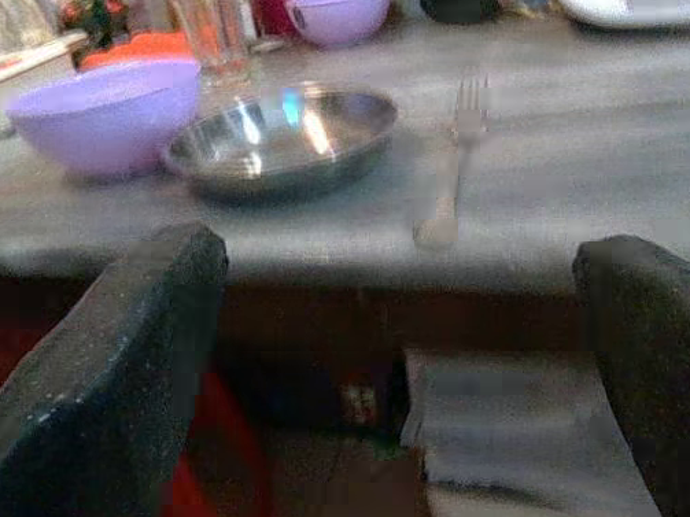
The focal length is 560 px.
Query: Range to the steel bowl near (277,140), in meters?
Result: 0.396m
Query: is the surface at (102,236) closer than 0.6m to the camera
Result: yes
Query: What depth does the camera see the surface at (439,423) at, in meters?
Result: 0.724m
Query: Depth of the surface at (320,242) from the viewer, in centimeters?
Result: 27.7cm
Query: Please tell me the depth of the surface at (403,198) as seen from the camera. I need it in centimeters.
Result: 30.3cm
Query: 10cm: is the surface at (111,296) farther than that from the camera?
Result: no
